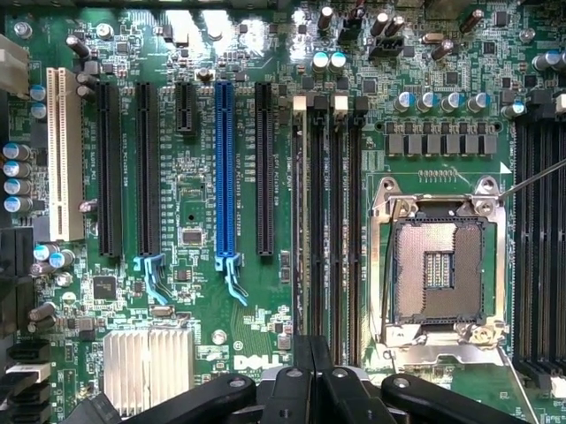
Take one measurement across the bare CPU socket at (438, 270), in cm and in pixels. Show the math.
True size ≈ 5.8 cm
Edges: (437, 324), (439, 218)
Apparent size = √((439 - 437)² + (324 - 218)²) = 106 px
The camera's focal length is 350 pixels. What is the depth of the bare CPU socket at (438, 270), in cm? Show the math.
Distance = focal length × true size / apparent size = 350 × 5.8 / 106 = 19.2 cm
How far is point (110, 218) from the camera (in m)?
0.18
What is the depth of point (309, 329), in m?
0.19
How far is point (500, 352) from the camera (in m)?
0.18
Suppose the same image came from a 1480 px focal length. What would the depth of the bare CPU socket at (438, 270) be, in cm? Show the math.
Distance = focal length × true size / apparent size = 1480 × 5.8 / 106 = 81.0 cm
